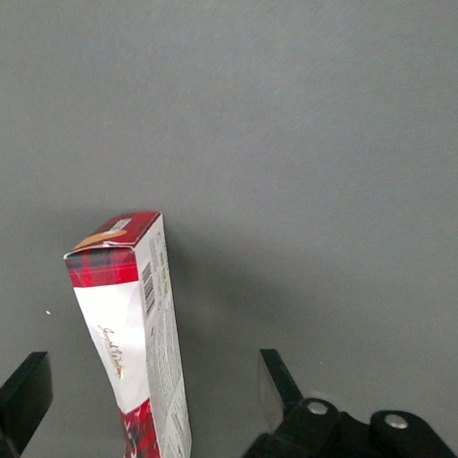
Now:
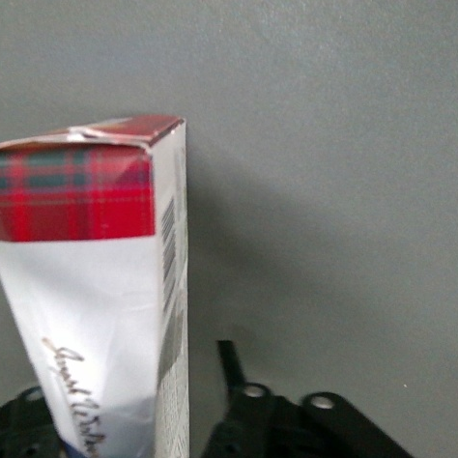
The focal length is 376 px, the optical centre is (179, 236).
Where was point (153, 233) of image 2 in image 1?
[137, 279]
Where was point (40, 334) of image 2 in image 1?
[96, 324]
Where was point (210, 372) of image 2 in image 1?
[196, 366]
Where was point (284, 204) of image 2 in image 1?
[225, 254]
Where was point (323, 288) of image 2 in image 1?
[258, 303]
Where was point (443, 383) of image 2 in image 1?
[347, 359]
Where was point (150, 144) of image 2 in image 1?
[134, 246]
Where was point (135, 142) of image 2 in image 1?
[128, 246]
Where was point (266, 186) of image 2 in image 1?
[213, 244]
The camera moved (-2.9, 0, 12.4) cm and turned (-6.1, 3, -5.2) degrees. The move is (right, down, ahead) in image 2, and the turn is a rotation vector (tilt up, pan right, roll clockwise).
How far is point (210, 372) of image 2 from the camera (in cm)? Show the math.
Match in image 1: (196, 366)
Lens distortion: small
With the camera's turn undone = (196, 366) rotated by (6.1, -3, 5.2) degrees = (166, 323)
Shift in y = 323 − 372 = -49 px
Pixels from centre = 323 − 236 = 87 px
Depth = (focal length × move down − pixels from centre × move ahead) / shift = (376 × 0 − 87 × 12.4) / (-49) = (0 − 1078.8) / (-49) = -1078.8 / (-49) = 22.0 cm
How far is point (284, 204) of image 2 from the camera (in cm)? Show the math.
Match in image 1: (225, 254)
Lens distortion: small
With the camera's turn undone = (225, 254) rotated by (6.1, -3, 5.2) degrees = (205, 217)
Shift in x = 205 − 284 = -79 px
Pixels from centre = 205 − 179 = 26 px
Depth = (focal length × move right − pixels from centre × move ahead) / shift = (376 × (-2.9) − 26 × 12.4) / (-79) = (-1090.4 − 322.4) / (-79) = -1412.8 / (-79) = 17.9 cm
